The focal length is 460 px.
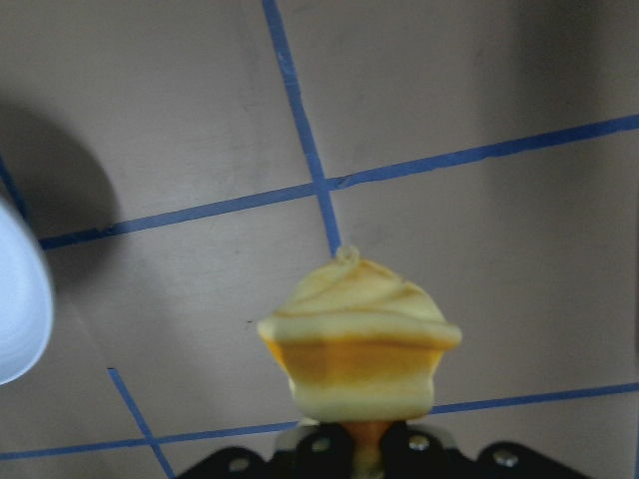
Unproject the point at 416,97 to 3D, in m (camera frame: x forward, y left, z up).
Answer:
(0.317, -0.065, 0.097)

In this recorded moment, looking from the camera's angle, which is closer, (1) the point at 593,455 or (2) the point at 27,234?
(2) the point at 27,234

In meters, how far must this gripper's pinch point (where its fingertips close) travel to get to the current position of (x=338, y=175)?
0.214

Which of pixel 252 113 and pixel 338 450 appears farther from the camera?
pixel 252 113

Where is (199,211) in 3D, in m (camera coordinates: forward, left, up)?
(0.369, 0.097, 0.023)

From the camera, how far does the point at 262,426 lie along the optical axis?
0.472 m

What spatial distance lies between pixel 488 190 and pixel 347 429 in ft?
0.866

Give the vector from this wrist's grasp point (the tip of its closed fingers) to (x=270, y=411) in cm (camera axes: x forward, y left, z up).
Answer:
(30.2, 6.3, -11.4)

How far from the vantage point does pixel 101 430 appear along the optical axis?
49.6 centimetres

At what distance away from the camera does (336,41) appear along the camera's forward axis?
0.305 meters

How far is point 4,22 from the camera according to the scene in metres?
0.318

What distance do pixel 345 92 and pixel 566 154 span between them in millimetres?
161

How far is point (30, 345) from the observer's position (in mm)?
392

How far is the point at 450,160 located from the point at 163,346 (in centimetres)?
30.6

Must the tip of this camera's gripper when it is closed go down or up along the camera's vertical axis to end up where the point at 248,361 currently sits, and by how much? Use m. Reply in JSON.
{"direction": "down", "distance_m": 0.057}

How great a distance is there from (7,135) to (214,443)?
349mm

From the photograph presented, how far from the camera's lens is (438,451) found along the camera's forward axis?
11.0 cm

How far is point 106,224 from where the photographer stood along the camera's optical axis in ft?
1.252

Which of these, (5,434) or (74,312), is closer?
(74,312)

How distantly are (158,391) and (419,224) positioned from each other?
308 mm

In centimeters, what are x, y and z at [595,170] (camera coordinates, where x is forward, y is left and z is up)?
(32.8, -19.4, 4.9)

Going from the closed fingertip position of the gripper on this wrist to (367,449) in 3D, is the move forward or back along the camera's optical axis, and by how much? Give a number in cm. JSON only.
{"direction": "back", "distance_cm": 3.9}

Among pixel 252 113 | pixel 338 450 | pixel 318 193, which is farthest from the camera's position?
pixel 318 193

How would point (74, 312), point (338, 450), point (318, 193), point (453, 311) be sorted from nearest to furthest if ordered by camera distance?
point (338, 450) → point (318, 193) → point (453, 311) → point (74, 312)

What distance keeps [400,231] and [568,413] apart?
247 mm

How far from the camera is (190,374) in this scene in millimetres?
449

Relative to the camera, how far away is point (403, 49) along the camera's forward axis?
30.4cm
